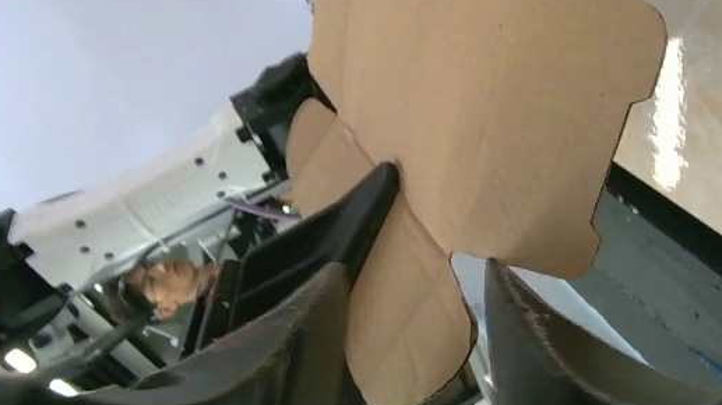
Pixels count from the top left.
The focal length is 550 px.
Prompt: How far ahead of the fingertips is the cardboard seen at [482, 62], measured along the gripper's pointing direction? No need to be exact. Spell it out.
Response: Five centimetres

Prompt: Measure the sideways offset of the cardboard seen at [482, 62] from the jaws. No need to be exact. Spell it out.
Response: Two centimetres right

